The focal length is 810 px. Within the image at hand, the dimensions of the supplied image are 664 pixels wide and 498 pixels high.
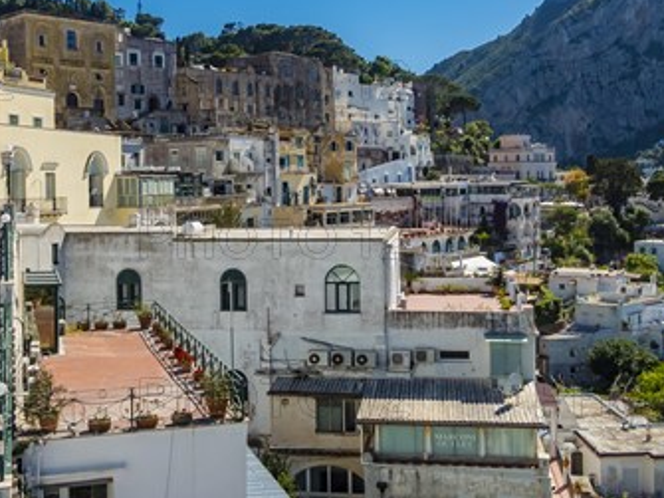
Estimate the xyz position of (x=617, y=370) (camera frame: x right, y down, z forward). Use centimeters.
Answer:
(1757, 737, 5073)

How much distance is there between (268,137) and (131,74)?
1769 centimetres

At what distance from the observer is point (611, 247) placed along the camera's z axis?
3113 inches

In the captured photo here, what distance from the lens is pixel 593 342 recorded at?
176 ft

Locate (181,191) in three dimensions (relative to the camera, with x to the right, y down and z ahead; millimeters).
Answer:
(-8259, -3185, 44461)

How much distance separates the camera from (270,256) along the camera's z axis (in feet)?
74.3

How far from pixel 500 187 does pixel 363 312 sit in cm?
5210

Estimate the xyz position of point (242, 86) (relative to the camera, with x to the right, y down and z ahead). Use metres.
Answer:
(-8.27, -15.10, 74.42)

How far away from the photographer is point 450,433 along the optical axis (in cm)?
1926

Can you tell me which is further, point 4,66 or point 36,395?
point 4,66

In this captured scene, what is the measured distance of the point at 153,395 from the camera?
1353 centimetres

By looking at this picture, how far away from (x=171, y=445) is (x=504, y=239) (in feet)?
201

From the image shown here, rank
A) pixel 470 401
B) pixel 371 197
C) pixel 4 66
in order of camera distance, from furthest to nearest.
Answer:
pixel 371 197, pixel 4 66, pixel 470 401

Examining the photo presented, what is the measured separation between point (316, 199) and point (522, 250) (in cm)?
2054

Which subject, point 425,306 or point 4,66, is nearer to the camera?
point 425,306

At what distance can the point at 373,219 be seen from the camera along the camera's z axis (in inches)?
2397

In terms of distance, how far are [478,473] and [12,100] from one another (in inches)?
895

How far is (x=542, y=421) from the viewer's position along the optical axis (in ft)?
62.2

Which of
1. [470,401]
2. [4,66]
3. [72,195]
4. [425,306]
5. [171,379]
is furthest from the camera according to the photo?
[4,66]

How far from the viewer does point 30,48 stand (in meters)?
58.5

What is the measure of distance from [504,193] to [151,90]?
32.3 metres

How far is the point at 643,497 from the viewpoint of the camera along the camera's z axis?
32239 mm

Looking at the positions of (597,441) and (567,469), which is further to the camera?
(597,441)
